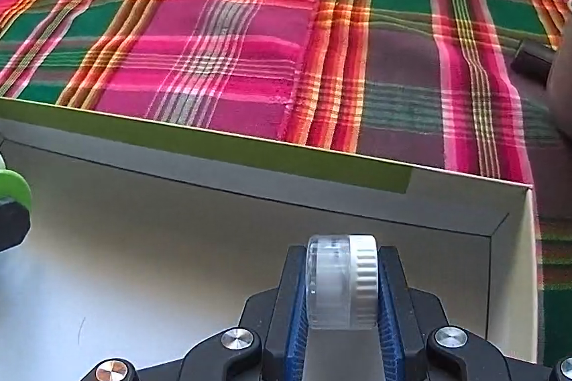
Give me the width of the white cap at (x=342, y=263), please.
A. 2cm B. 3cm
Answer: A
